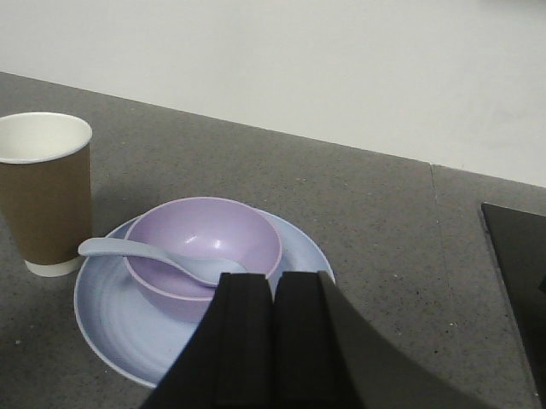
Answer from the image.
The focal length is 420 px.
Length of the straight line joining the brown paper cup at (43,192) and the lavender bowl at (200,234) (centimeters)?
14.3 cm
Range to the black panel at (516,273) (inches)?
18.0 in
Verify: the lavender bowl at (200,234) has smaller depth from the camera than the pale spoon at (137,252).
no
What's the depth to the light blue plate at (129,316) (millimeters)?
348 mm
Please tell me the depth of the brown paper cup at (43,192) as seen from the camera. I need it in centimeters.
33.5 cm
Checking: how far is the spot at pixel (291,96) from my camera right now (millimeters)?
681 mm
